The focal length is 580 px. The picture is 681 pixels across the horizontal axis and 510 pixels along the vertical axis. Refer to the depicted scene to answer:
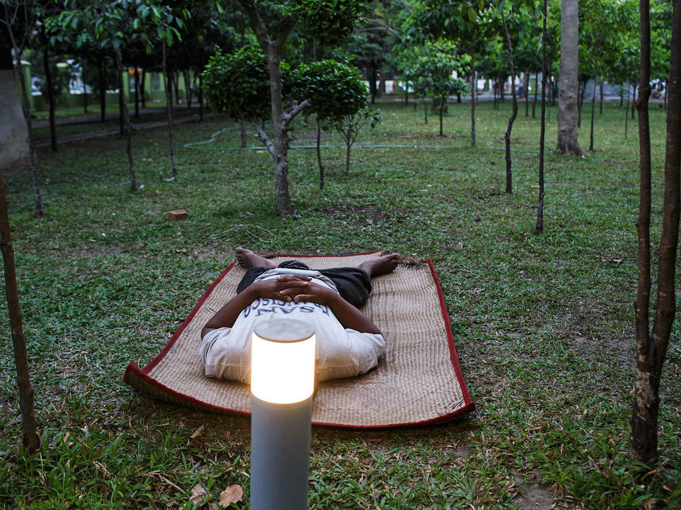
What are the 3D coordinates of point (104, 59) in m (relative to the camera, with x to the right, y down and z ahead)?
(-6.82, -5.67, 16.76)

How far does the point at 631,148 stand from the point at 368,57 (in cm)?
1686

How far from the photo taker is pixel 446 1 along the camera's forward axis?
6.23 meters

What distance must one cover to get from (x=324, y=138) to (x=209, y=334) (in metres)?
10.7

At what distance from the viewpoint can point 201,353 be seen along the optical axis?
298cm

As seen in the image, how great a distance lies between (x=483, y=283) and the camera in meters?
4.25

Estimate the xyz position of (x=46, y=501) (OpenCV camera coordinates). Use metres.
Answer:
(-1.05, 0.88, 2.07)

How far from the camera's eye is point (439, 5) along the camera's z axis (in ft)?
21.0

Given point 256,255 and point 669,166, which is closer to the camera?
point 669,166

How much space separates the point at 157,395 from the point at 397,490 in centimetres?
123

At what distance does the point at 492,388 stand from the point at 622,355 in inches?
32.8

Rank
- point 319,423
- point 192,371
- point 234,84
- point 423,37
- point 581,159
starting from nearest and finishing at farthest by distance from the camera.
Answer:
point 319,423 < point 192,371 < point 234,84 < point 423,37 < point 581,159

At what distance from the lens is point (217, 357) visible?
2834 mm

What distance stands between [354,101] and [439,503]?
5.12m

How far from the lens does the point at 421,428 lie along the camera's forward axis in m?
2.53

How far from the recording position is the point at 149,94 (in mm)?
37799

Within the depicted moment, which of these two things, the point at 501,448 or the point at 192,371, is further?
the point at 192,371

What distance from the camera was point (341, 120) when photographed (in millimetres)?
7082

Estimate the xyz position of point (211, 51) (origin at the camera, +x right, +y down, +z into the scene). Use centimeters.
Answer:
(-358, -564, 1602)

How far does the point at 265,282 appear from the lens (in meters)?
3.07

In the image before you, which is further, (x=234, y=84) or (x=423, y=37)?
(x=423, y=37)

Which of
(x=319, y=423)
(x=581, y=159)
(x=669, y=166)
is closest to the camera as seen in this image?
(x=669, y=166)

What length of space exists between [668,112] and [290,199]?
4.90 m
